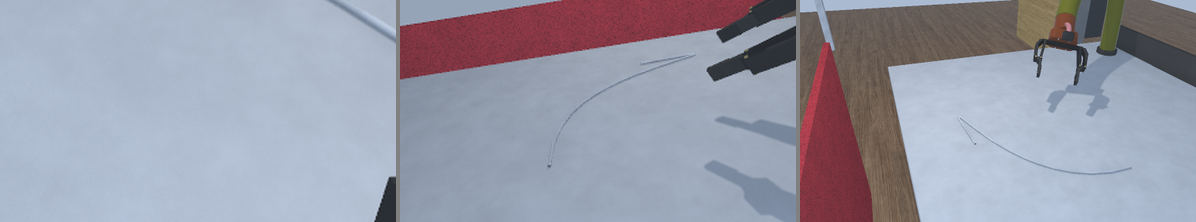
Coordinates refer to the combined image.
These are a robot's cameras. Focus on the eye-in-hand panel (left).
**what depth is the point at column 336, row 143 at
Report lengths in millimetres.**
269 mm

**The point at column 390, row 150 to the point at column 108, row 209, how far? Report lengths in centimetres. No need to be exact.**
16 cm

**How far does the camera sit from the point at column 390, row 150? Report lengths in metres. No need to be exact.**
0.27 m

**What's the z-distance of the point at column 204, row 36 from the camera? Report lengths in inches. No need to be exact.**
11 in

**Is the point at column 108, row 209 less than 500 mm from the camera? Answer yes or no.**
Yes

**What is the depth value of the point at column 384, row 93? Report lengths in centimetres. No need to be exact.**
29 cm

